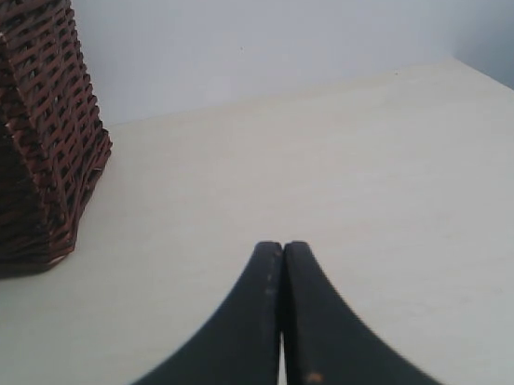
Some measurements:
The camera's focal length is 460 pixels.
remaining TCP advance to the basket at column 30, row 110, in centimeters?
24.6 centimeters ahead.

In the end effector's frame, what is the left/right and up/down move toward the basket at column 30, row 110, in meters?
It's 0.190 meters to the left and 0.024 meters down in the gripper's frame.

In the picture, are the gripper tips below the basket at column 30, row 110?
Yes.

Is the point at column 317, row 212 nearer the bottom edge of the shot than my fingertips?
No.

